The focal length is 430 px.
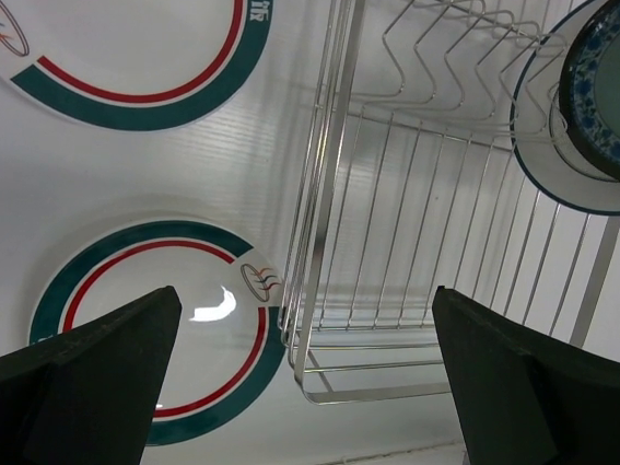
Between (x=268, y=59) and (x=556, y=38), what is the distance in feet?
0.906

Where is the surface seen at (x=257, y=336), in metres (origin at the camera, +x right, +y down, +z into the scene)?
(-0.047, 0.095, 0.389)

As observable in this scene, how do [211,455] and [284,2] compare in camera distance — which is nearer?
[284,2]

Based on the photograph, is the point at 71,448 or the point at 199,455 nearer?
the point at 71,448

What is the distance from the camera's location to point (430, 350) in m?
0.484

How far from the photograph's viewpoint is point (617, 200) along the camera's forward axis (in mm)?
357

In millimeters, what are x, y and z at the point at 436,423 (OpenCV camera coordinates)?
(158, 238, 520)

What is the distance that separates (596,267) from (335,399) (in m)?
0.292

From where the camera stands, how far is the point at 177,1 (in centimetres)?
30.5

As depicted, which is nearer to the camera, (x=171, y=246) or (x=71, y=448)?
(x=71, y=448)

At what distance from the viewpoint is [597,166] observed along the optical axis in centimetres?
35.8

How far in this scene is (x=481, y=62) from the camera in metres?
0.420

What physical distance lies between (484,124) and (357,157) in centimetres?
15.1

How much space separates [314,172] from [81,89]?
0.184 m

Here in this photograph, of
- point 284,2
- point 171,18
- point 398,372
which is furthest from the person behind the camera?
point 398,372

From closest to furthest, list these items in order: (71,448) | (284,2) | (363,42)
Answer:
(71,448), (284,2), (363,42)

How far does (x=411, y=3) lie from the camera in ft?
1.219

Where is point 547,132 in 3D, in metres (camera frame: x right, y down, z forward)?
(0.224, -0.094, 0.397)

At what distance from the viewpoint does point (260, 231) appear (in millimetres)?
373

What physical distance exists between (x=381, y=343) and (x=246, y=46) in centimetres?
31.3

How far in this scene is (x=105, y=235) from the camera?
0.309 m

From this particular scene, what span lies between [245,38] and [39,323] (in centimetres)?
25.3

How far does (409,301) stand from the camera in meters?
0.456
